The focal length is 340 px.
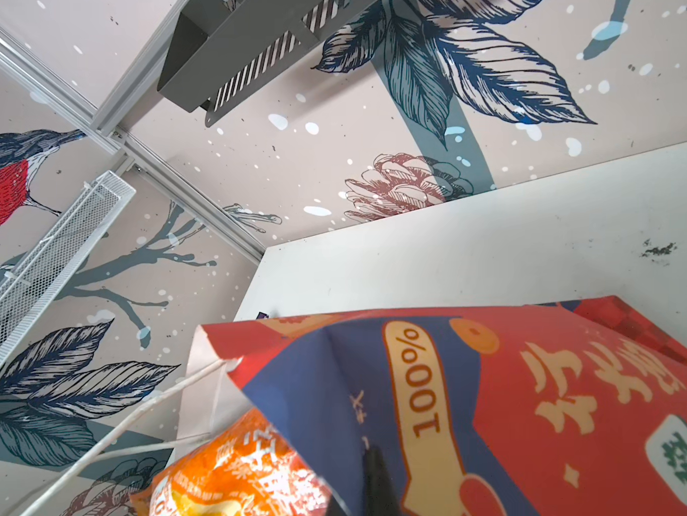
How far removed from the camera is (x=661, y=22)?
12.91 inches

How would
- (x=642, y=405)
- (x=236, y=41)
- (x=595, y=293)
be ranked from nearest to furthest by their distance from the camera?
(x=642, y=405) → (x=236, y=41) → (x=595, y=293)

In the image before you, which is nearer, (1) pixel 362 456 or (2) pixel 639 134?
(1) pixel 362 456

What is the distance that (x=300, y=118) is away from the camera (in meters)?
0.576

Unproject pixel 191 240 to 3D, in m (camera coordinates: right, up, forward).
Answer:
(-0.362, 0.038, 0.843)

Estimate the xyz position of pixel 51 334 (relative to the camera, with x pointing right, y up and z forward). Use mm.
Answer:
(-523, -130, 638)

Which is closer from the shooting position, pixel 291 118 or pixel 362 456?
pixel 362 456

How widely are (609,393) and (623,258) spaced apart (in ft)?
1.001

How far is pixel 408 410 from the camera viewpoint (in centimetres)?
9.9

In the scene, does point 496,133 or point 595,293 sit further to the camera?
point 496,133

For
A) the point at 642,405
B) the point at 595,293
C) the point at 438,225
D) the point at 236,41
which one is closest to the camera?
the point at 642,405

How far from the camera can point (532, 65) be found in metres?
0.399

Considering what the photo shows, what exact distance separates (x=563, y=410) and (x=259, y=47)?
336mm

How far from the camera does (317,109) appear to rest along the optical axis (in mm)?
554

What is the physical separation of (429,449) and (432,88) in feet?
1.527

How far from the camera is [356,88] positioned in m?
0.503

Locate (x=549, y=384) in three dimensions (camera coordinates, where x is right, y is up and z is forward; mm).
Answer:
(77, -44, 121)

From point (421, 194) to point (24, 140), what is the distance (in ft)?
2.352

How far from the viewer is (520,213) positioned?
1.543 feet

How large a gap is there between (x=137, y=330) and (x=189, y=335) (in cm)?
10.8

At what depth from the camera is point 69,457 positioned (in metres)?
0.632

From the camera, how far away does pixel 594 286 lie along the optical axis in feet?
1.174

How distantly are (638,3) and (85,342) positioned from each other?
93.6cm
